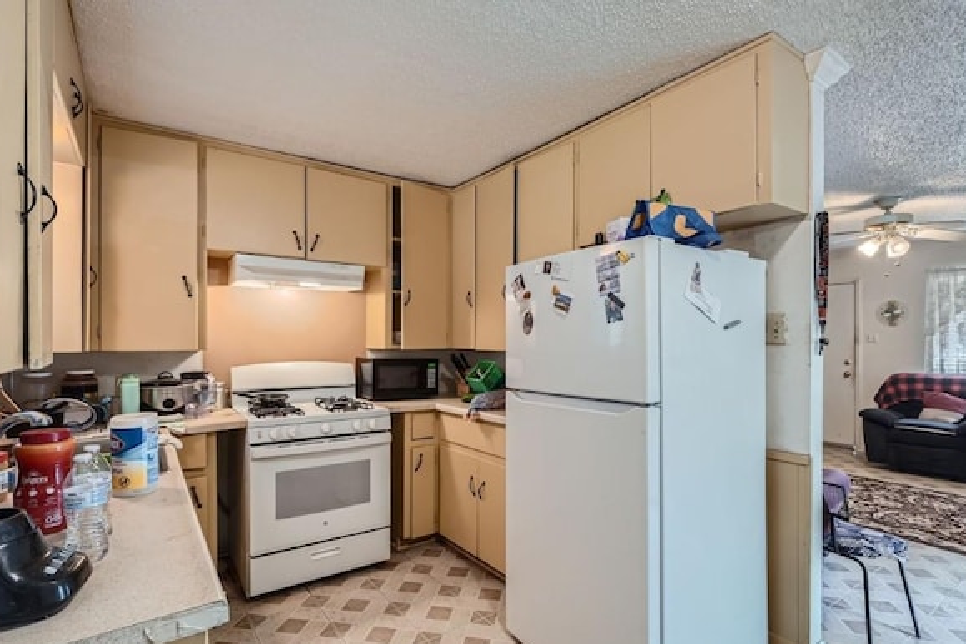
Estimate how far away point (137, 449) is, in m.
1.37
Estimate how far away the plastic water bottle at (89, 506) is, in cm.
101.6
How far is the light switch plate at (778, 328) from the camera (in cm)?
202.7
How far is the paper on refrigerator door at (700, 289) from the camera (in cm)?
170.2
